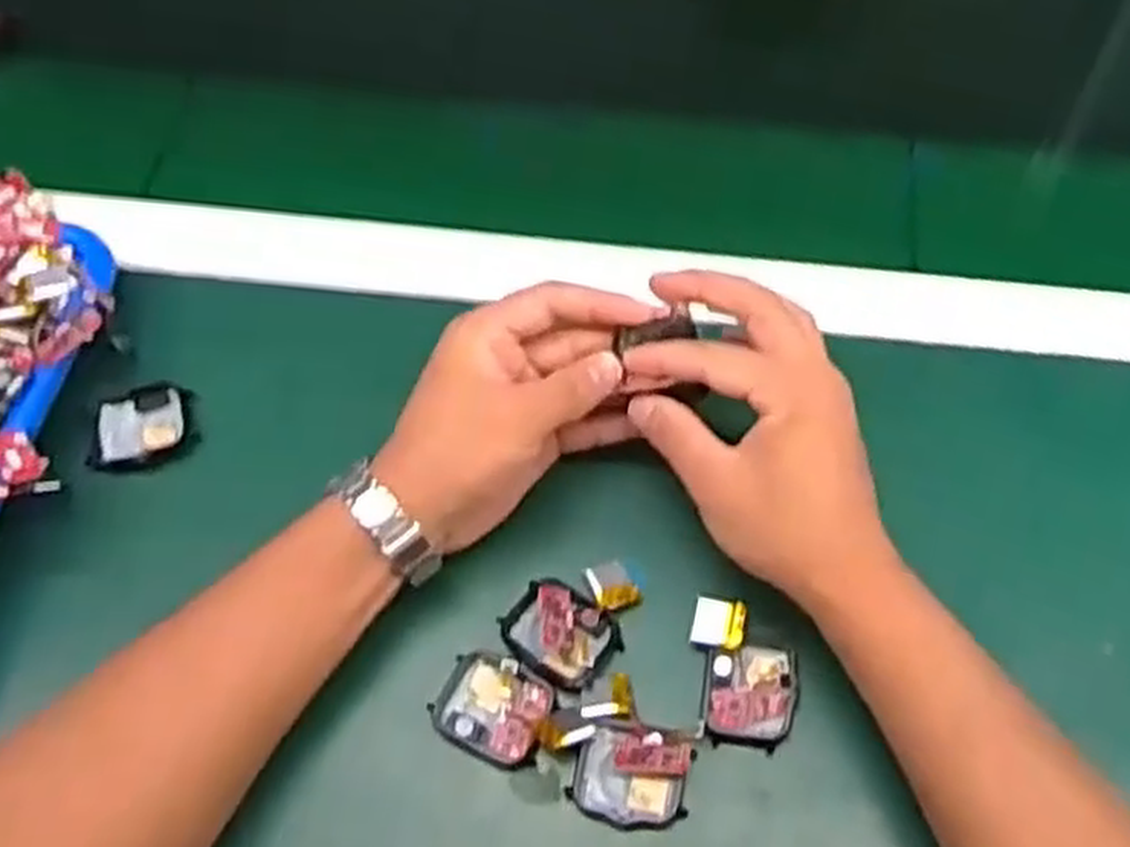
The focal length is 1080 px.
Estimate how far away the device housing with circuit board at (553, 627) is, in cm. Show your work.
Edges: (518, 600), (601, 670)
Actual size ~ 4.6 cm
Size in pixels = sqrt((601 - 518)**2 + (670 - 600)**2) = 109 px
Distance from the camera = focal length * actual size / size in pixels = 1080 * 4.6 / 109 = 45.6 cm
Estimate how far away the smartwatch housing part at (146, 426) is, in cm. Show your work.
Edges: (93, 428), (192, 428)
Actual size ~ 4.6 cm
Size in pixels = 192 - 93 = 99 px
Distance from the camera = focal length * actual size / size in pixels = 1080 * 4.6 / 99 = 50.2 cm
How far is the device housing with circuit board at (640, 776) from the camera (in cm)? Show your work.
Edges: (572, 776), (688, 776)
Actual size ~ 4.7 cm
Size in pixels = 688 - 572 = 116 px
Distance from the camera = focal length * actual size / size in pixels = 1080 * 4.7 / 116 = 43.8 cm
